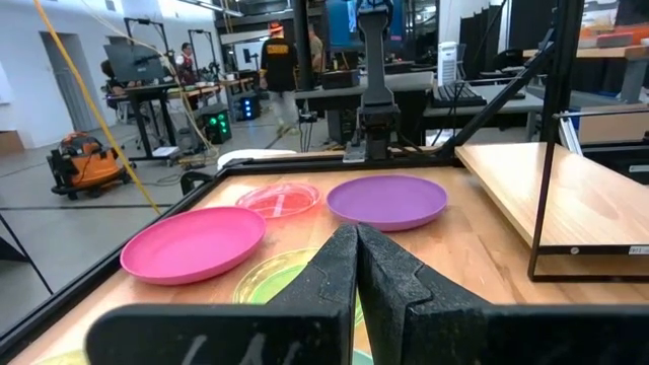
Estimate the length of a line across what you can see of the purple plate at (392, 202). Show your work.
Physical size ≈ 19.1 cm
Edges: (328, 203), (446, 203)
Size in the image = 446 - 328 = 118 px
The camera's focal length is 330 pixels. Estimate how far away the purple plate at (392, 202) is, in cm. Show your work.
Distance from the camera = focal length * physical size / size in the image = 330 * 19.1 / 118 = 53.4 cm
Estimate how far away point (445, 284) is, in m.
0.066
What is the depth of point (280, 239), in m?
0.488
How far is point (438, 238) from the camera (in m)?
0.447
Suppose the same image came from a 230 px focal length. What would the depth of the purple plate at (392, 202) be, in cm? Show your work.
Distance from the camera = focal length * physical size / size in the image = 230 * 19.1 / 118 = 37.2 cm
